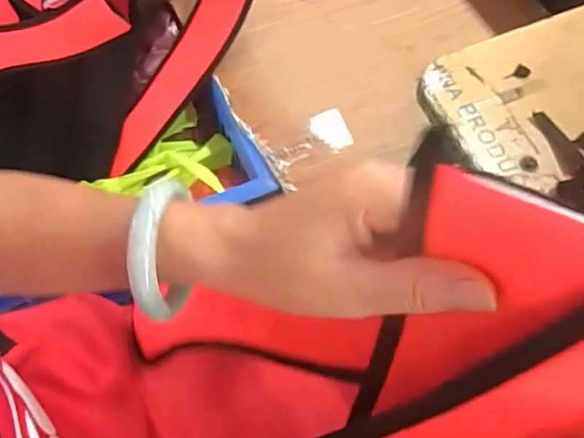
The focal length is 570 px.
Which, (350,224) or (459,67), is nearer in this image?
(350,224)

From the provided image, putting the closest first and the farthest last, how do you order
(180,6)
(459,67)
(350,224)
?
(350,224) < (459,67) < (180,6)

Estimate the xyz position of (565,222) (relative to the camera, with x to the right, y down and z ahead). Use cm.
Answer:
(8.4, 0.0, 19.3)

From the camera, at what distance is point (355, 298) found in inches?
9.27

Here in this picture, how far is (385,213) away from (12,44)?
60.6 centimetres

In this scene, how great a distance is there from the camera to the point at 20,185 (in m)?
0.324

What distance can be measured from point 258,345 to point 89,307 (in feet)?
0.849

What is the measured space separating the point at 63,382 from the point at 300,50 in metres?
0.557

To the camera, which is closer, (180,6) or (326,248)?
(326,248)

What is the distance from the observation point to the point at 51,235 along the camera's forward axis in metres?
0.296

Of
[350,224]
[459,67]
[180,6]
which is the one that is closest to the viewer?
[350,224]

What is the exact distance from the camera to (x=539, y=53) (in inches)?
19.01

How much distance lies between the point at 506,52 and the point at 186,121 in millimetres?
457

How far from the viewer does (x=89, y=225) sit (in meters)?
0.292

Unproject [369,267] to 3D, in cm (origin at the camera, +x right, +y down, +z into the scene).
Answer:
(3.0, 1.9, 23.7)

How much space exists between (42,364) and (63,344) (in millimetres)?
29

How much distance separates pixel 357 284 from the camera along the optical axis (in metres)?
0.235

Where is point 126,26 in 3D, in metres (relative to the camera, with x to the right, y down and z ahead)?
(-0.189, -0.219, 0.623)

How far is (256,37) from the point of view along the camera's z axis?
813 mm

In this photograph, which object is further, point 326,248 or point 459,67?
point 459,67

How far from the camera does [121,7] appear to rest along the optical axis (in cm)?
61.4

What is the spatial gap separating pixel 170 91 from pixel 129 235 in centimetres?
56.6

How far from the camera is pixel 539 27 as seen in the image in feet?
1.613
